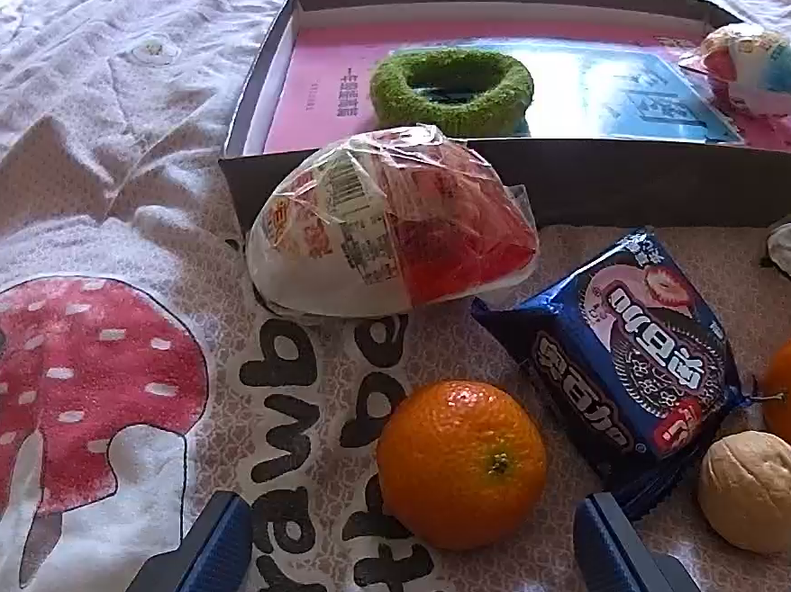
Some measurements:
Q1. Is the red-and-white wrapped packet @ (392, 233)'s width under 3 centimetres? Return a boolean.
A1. false

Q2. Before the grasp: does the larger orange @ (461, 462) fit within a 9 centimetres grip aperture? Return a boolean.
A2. true

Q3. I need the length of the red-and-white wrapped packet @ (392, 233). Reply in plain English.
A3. The longest visible dimension of the red-and-white wrapped packet @ (392, 233) is 7.2 centimetres.

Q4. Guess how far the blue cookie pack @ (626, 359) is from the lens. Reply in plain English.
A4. From the lens, the blue cookie pack @ (626, 359) is about 13.2 centimetres away.

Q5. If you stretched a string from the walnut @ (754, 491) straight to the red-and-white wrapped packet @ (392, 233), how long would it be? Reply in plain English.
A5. The segment joining the walnut @ (754, 491) and the red-and-white wrapped packet @ (392, 233) has a length of 10.7 centimetres.

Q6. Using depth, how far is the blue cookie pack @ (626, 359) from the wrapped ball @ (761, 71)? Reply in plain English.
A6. The actual distance between the blue cookie pack @ (626, 359) and the wrapped ball @ (761, 71) is close to 20.2 centimetres.

